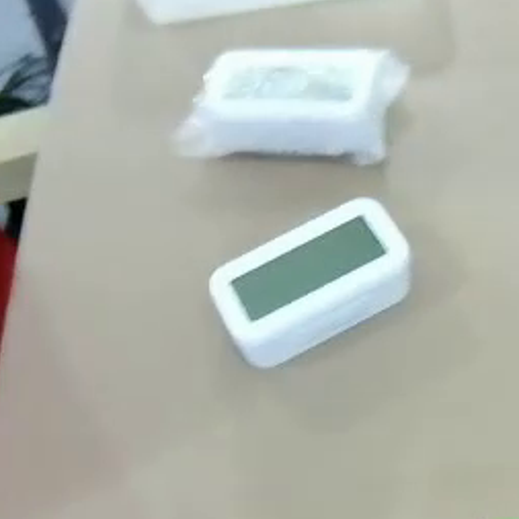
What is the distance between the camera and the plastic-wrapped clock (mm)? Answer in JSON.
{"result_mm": 577}
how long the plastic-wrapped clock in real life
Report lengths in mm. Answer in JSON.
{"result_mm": 162}
